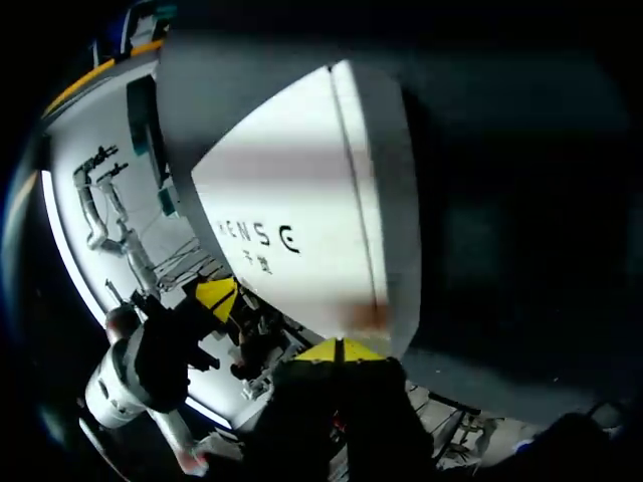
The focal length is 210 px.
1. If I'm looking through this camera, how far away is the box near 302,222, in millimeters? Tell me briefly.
The camera sees the box near 302,222 at a depth of 86 millimeters.
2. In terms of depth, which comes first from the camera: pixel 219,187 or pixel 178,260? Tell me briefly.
Of pixel 219,187 and pixel 178,260, the one in front from the camera's view is pixel 219,187.
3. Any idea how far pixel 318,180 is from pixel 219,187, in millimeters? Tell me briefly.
A string stretched from pixel 318,180 to pixel 219,187 would measure 103 millimeters.
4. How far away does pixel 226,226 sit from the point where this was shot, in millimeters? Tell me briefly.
The camera sees pixel 226,226 at a depth of 158 millimeters.
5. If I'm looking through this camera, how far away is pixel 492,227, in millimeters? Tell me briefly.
Pixel 492,227 appears at a camera distance of 71 millimeters.
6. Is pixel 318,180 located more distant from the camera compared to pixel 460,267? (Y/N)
N
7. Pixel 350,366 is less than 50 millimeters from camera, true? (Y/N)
N
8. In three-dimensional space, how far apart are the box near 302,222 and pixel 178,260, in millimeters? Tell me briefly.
As the crow flies, the box near 302,222 to pixel 178,260 is 2196 millimeters.
